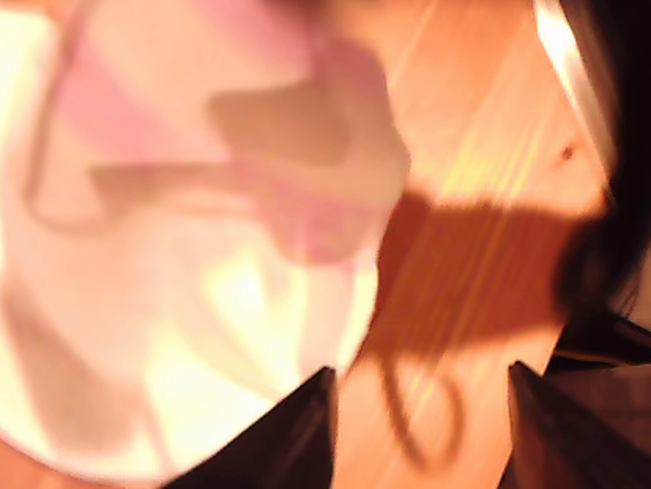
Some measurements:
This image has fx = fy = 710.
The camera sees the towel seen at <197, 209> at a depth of 31.5 cm.
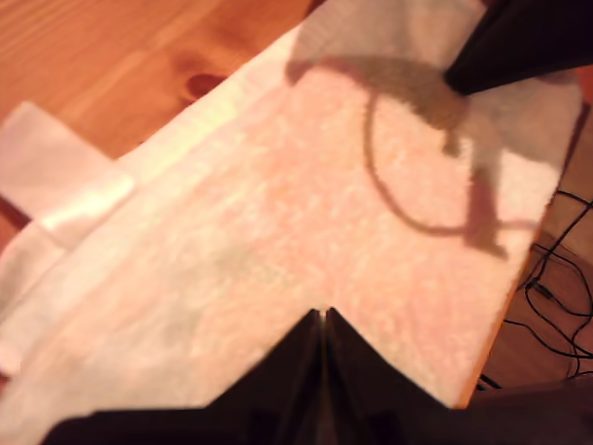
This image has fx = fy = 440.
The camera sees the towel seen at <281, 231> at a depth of 14.8 cm.
